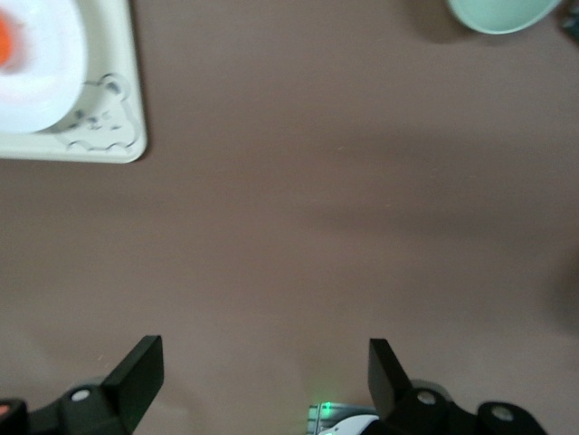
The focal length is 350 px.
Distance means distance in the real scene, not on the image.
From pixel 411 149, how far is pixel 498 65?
0.449ft

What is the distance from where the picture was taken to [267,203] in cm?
50.5

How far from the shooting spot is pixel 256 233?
52.4 cm

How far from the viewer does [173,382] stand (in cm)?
65.8

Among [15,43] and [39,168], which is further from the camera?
[39,168]

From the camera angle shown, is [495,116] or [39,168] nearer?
[495,116]

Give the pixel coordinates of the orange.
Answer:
(3, 36)

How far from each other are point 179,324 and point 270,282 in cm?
18.3

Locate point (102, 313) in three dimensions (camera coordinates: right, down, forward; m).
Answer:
(-0.325, 0.162, 0.597)

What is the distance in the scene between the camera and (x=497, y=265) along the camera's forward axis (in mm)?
527

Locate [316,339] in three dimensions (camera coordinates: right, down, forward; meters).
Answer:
(0.042, 0.207, 0.600)

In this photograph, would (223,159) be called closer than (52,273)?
Yes

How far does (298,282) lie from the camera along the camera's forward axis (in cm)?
55.6

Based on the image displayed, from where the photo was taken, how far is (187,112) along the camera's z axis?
45.8cm

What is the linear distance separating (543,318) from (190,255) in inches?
22.63

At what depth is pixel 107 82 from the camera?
44.3 centimetres

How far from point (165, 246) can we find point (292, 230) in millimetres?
198

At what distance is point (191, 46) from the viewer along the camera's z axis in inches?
16.80

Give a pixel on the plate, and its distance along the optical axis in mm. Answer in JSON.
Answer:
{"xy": [36, 73], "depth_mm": 445}
